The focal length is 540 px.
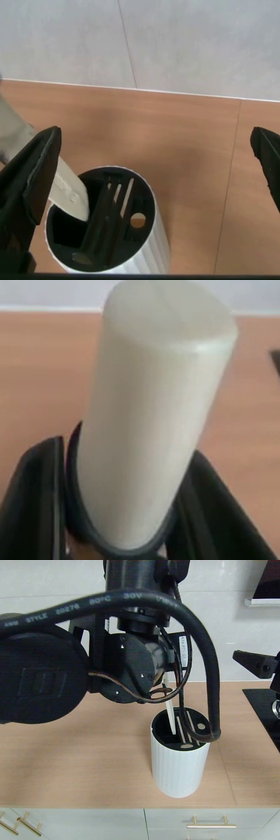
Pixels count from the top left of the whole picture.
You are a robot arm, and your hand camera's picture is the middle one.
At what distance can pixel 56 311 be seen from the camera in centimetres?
65.9

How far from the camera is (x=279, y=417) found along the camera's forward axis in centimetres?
60.7

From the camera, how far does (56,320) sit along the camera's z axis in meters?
0.648

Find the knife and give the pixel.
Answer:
(147,427)

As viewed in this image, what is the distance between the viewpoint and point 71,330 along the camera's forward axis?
0.640m

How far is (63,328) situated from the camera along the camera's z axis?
0.640 meters

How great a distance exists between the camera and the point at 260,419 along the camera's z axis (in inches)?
23.47
